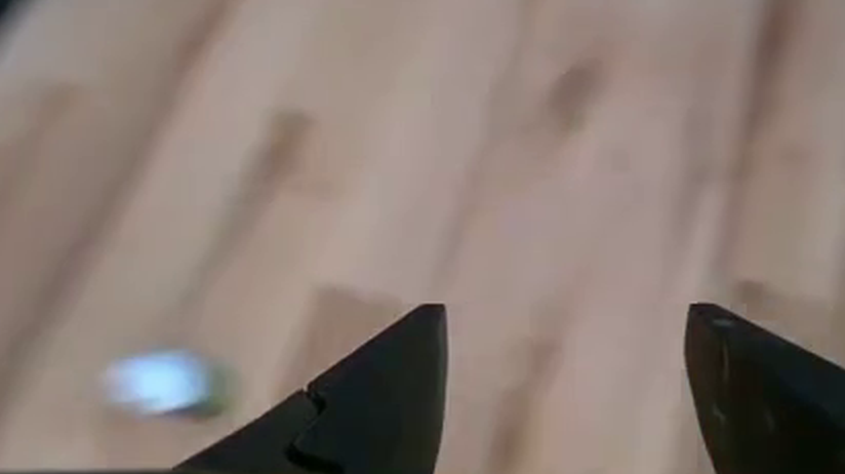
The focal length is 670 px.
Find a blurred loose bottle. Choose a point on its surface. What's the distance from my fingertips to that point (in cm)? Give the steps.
Where the fingertips would meet: at (576, 329), depth ≈ 10.9 cm
Blurred loose bottle: at (163, 382), depth ≈ 19.6 cm
Forward = object depth - fingertip depth = 19.6 - 10.9 = 8.7 cm
Right of the fingertips ≈ -11.4 cm
Down from the fingertips ≈ 3.1 cm
Distance = √(forward² + right² + down²) = √(8.7² + (-11.4)² + 3.1²) = 14.7 cm
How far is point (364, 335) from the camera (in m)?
0.235
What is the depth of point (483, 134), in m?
0.262
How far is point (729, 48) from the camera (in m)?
0.272
